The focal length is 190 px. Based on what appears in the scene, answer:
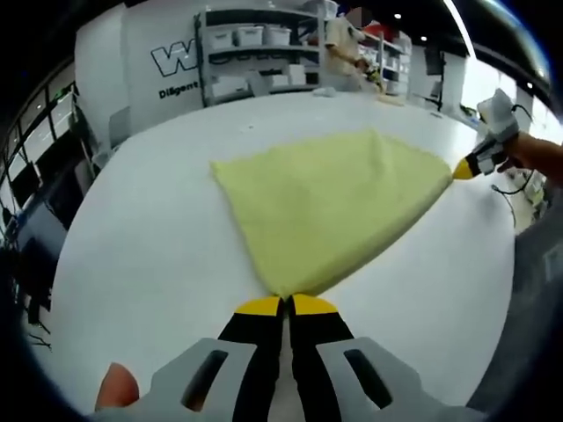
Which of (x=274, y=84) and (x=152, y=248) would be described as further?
(x=274, y=84)

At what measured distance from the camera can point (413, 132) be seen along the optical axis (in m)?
0.443

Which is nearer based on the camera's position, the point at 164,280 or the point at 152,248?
the point at 164,280

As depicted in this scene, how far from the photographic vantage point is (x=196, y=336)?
0.335ft

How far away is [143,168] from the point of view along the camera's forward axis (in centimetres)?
31.6

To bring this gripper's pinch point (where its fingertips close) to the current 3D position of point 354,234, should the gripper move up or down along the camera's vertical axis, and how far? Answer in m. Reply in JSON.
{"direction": "up", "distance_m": 0.029}

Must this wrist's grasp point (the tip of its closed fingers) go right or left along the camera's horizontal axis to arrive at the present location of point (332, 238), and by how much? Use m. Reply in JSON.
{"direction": "right", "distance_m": 0.042}

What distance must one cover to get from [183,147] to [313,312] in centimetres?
43.1

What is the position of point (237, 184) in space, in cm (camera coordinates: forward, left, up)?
(22.4, 5.9, 3.2)

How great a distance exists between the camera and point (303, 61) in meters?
2.256

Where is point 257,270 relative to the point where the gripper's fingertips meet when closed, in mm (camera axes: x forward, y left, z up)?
(19, 20, 2)

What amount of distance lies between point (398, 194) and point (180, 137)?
52.7 centimetres

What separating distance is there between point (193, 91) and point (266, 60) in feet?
3.803

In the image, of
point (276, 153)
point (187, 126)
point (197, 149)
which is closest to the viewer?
point (276, 153)

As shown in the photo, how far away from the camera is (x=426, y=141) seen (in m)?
0.391

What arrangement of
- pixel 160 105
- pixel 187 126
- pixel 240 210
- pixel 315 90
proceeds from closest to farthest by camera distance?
1. pixel 240 210
2. pixel 187 126
3. pixel 315 90
4. pixel 160 105

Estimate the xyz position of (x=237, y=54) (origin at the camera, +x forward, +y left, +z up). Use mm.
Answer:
(1819, 659, 2111)

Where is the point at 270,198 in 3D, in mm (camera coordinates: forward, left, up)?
(200, 16, 13)

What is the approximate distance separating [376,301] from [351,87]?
5.307ft

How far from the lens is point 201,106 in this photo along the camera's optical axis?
2.037 meters

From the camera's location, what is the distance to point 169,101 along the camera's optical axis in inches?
68.36

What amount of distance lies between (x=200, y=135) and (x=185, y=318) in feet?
1.445

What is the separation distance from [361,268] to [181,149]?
42.1 centimetres

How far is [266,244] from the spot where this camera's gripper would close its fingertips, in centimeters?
4.0

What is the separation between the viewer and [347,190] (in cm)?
20.4

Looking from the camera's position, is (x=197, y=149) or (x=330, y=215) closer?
(x=330, y=215)

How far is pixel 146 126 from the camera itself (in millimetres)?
1716
